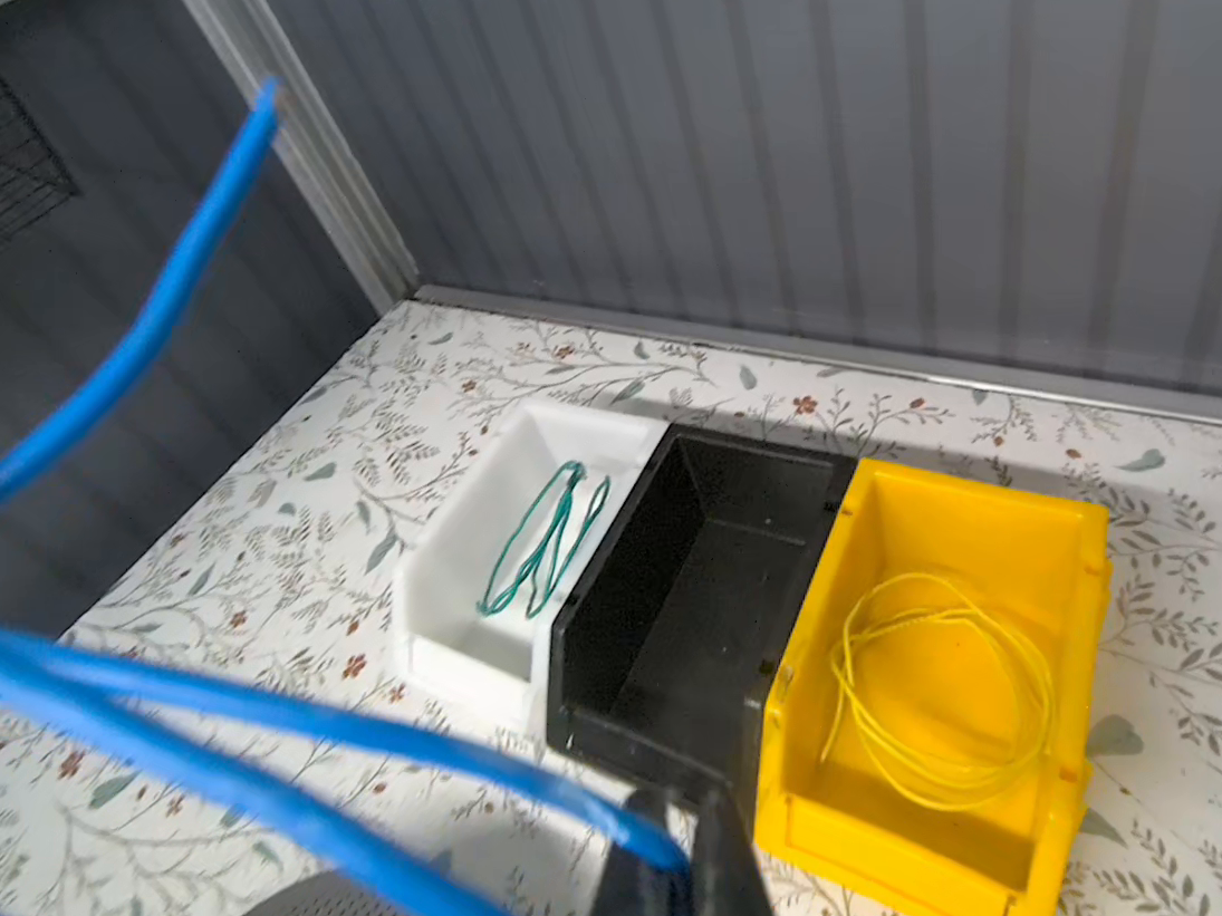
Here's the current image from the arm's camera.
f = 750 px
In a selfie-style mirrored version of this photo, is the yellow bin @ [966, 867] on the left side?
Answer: yes
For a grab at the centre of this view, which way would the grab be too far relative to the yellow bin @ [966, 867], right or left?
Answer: left
